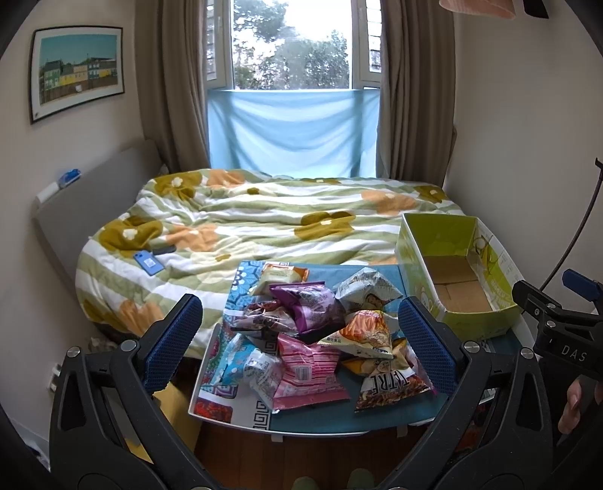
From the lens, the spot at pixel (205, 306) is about 72 centimetres away.
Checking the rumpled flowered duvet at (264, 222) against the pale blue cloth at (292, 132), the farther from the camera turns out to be the pale blue cloth.
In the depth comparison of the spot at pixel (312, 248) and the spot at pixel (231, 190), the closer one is the spot at pixel (312, 248).
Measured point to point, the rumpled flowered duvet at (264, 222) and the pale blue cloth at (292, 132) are 74 centimetres apart.
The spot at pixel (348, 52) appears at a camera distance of 129 centimetres.
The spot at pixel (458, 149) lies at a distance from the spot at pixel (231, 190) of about 154 centimetres.
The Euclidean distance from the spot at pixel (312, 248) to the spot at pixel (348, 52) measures 144 centimetres.
